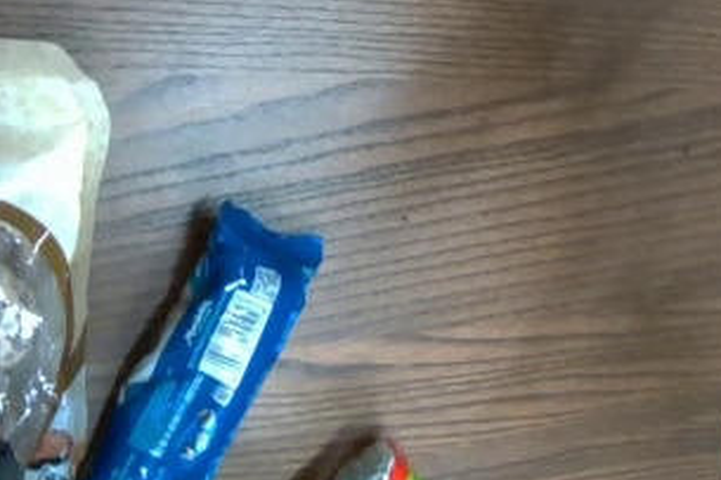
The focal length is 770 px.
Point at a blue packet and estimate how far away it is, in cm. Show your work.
Pixel: (190, 388)
Opposite edges: (119, 405), (221, 456)
Span in the image = sqrt((221 - 119)**2 + (456 - 405)**2) = 114 px
True span ~ 4.4 cm
Distance = focal length * true span / span in the image = 770 * 4.4 / 114 = 29.7 cm
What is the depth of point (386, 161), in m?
0.36
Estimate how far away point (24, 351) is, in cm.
26.3
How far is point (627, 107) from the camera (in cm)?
41.0
